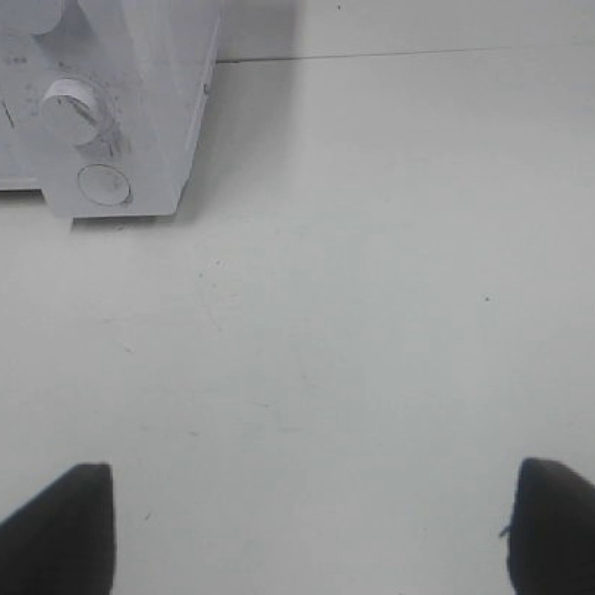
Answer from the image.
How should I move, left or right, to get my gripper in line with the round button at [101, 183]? I'd say left.
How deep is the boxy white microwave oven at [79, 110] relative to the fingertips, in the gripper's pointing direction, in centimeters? Still 37.0 cm.
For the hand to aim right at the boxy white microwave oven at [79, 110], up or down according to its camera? Up from the camera's view.
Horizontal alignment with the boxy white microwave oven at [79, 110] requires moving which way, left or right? left
